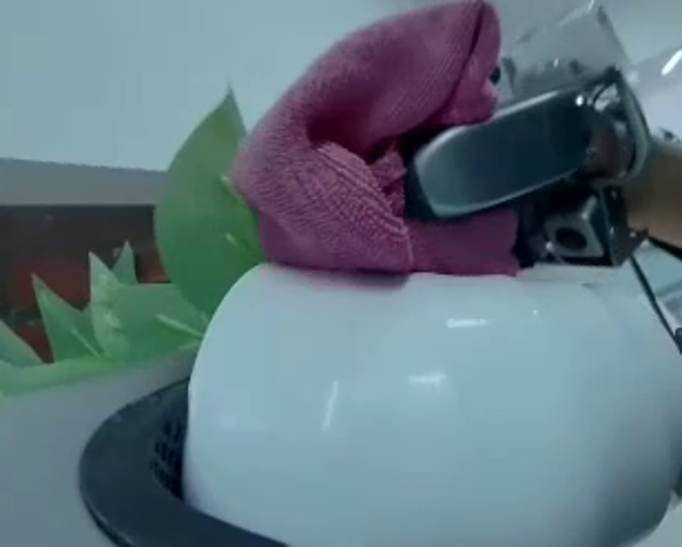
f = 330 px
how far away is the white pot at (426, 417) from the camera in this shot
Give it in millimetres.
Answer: 65
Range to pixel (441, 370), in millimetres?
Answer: 68
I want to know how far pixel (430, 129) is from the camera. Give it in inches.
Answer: 3.7
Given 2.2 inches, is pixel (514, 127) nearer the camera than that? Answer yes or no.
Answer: no
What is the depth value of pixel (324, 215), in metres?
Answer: 0.084
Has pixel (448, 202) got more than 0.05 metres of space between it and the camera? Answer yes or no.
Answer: yes
